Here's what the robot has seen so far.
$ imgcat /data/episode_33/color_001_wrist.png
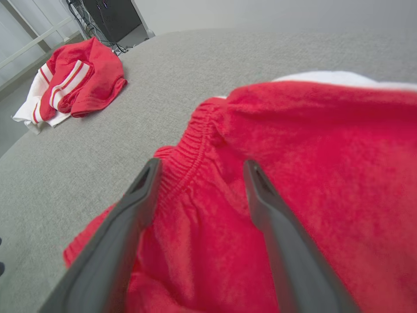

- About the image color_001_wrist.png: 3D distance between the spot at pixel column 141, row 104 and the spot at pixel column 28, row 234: 6.5 in
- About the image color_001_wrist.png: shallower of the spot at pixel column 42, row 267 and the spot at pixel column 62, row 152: the spot at pixel column 42, row 267
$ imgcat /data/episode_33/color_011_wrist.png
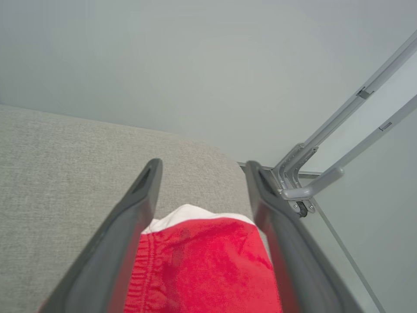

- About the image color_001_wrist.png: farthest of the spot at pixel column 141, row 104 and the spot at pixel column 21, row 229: the spot at pixel column 141, row 104
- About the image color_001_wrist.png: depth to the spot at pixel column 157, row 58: 13.5 in
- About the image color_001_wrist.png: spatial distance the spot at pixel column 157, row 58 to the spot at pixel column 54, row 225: 11.0 in
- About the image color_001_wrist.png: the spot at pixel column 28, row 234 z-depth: 7.0 in
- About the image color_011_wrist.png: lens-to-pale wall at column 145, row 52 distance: 18.3 in
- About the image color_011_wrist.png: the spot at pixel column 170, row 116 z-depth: 23.7 in
